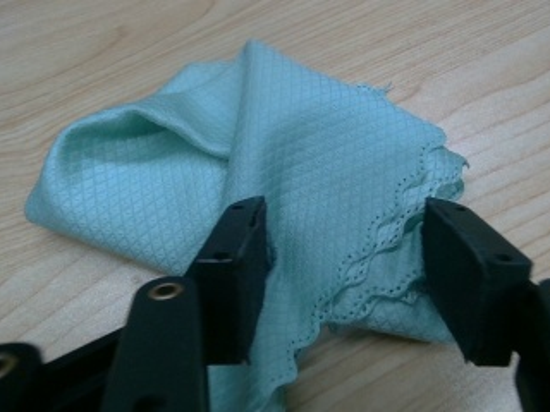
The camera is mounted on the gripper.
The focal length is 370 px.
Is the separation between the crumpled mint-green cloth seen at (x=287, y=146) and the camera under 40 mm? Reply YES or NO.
NO
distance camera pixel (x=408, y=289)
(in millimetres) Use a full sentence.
In this image, the depth of pixel (x=408, y=289) is roughly 86 mm.
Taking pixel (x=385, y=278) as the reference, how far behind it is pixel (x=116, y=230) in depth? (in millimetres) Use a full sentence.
Depth-wise, pixel (x=116, y=230) exceeds pixel (x=385, y=278) by 24 mm.
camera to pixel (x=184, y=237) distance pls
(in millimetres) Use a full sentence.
Measured from the camera, pixel (x=184, y=237) is 100 mm away.
